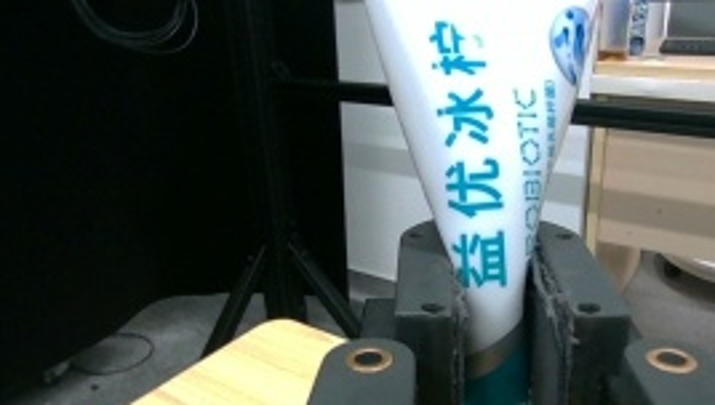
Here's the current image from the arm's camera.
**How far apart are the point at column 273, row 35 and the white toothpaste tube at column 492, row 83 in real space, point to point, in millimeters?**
Estimated: 1292 millimeters.

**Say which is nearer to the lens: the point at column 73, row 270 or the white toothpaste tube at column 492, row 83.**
Going with the white toothpaste tube at column 492, row 83.

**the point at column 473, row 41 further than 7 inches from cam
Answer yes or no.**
no

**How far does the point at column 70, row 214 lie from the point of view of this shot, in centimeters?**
Its depth is about 136.7 centimeters.

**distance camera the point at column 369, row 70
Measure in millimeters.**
Close to 1455 millimeters.

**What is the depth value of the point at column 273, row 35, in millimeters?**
The depth is 1316 millimeters.

